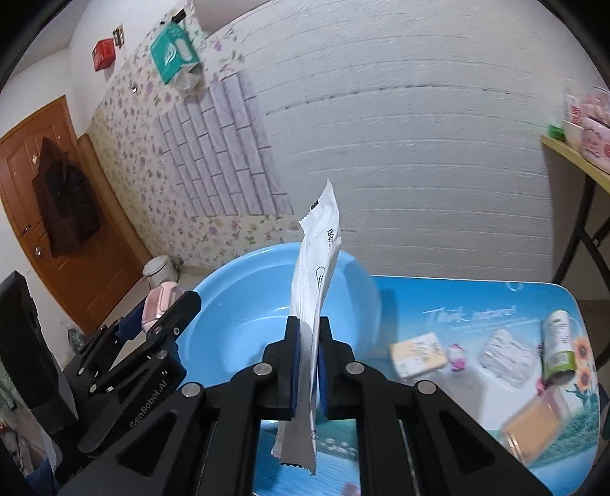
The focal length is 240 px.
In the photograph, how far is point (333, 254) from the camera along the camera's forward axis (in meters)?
0.134

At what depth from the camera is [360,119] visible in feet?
1.879

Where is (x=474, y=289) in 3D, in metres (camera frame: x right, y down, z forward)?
(0.262, 0.043, 0.293)

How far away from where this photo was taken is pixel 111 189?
140.6cm

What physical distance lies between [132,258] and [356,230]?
2.040m

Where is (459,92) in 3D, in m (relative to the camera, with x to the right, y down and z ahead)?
(0.407, -0.449, 0.391)

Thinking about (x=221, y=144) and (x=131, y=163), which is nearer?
(x=221, y=144)

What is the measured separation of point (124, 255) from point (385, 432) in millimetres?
2357

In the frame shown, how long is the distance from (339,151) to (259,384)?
2.364 feet

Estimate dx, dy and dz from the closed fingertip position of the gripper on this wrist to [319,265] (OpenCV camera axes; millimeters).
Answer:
(7, -34, 7)

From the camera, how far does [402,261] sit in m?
0.840

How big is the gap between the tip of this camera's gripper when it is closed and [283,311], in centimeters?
23.2

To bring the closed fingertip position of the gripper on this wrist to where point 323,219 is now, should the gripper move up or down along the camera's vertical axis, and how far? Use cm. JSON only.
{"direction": "up", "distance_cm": 6.6}

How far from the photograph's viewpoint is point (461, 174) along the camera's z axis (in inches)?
21.29

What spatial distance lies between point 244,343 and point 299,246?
6.50 inches

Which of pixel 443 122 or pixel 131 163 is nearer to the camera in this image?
pixel 443 122

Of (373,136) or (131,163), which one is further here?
(131,163)

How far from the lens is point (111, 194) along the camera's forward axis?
4.625 ft

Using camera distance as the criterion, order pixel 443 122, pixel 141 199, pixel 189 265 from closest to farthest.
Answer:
1. pixel 443 122
2. pixel 141 199
3. pixel 189 265

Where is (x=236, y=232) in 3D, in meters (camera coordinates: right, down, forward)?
(-0.345, -0.148, 1.118)

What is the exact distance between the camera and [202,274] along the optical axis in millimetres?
1543

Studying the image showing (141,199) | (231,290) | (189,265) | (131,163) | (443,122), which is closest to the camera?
(231,290)

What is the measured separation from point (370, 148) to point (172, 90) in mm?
871

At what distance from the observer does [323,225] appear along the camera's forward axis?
0.153 m

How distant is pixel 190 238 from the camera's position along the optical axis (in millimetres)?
1345

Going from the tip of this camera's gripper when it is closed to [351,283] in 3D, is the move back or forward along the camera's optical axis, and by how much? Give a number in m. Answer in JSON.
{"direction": "forward", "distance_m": 0.140}

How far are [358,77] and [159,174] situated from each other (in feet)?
3.732
